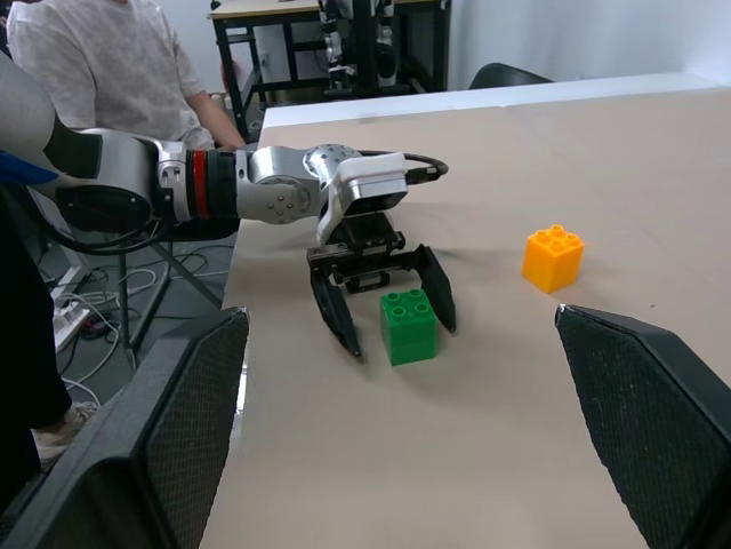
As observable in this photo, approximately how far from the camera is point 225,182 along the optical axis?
37.8cm

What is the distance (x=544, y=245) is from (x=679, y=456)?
304 millimetres

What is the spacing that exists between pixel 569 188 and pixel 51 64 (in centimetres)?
98.5

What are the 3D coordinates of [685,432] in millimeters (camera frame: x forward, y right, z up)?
(63, 47, -22)

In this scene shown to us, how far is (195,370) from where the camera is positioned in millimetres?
71

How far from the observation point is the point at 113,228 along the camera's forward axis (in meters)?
0.362

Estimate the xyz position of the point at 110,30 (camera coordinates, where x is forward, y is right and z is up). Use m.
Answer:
(0.949, -0.531, 0.523)

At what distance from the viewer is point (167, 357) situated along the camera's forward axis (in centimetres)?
7.1

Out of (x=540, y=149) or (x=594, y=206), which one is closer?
(x=594, y=206)

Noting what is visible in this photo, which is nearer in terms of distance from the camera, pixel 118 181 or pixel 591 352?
pixel 591 352

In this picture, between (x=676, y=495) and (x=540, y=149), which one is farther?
(x=540, y=149)

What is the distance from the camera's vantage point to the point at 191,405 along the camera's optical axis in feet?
0.228

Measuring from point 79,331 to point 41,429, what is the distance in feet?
1.327

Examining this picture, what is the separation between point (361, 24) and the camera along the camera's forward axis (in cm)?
134.3

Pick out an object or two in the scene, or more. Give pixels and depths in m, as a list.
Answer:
- seated person (109, 64): 0.953 m

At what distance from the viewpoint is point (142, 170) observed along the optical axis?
357mm

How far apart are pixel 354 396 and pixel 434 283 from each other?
0.354 ft

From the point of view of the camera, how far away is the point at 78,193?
0.333 m
